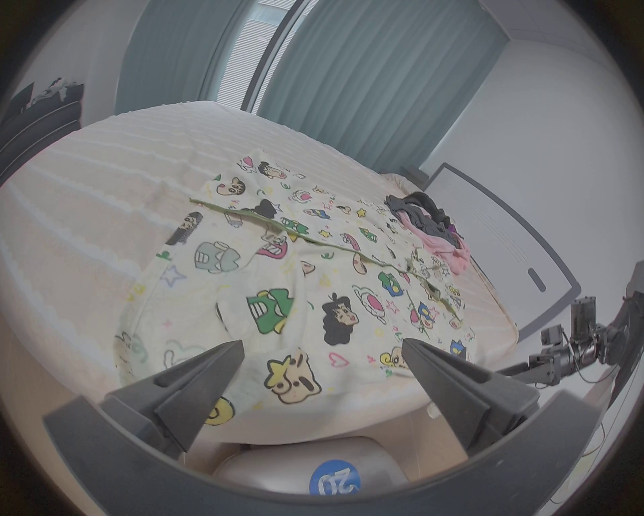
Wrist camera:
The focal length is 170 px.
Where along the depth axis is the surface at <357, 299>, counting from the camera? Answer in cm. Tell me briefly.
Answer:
The surface at <357, 299> sits 22.2 centimeters from the camera.
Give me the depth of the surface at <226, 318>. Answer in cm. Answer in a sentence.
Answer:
From where the picture was taken, the surface at <226, 318> is about 12.6 centimeters away.
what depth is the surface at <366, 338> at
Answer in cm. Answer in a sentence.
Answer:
In camera coordinates, the surface at <366, 338> has a depth of 18.5 centimeters.
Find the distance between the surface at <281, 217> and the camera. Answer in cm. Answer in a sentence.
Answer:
In this image, the depth of the surface at <281, 217> is roughly 25.7 centimeters.
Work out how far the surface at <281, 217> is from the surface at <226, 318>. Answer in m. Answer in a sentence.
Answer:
Measured in 3D, the distance from the surface at <281, 217> to the surface at <226, 318> is 0.172 meters.
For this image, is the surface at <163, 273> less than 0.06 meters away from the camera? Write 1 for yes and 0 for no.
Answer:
0
